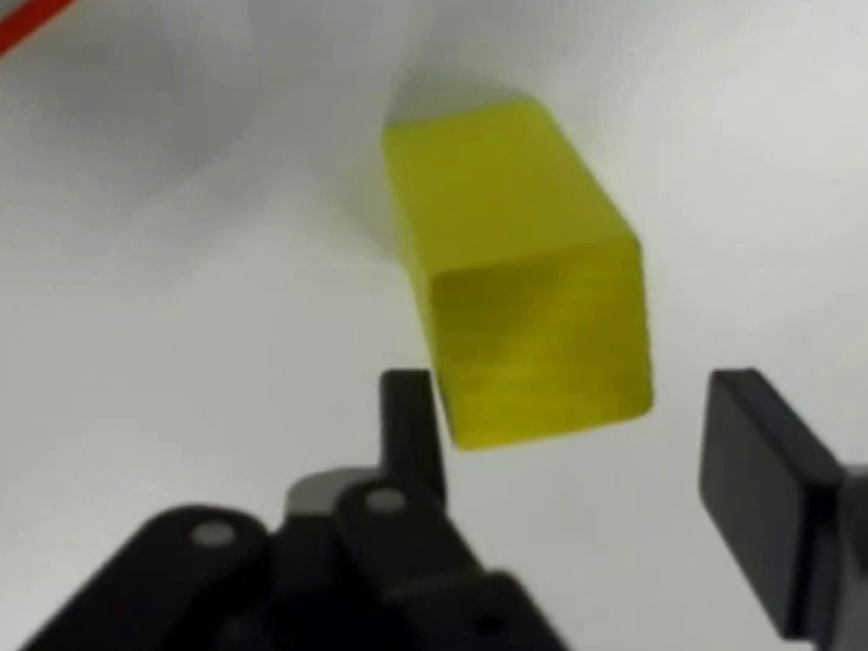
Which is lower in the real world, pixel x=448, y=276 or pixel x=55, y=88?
pixel x=55, y=88
